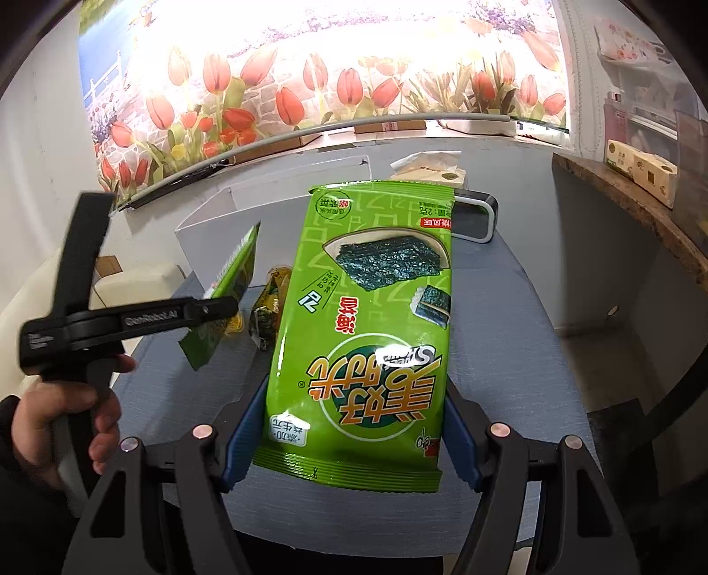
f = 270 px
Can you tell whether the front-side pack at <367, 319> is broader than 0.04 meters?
yes
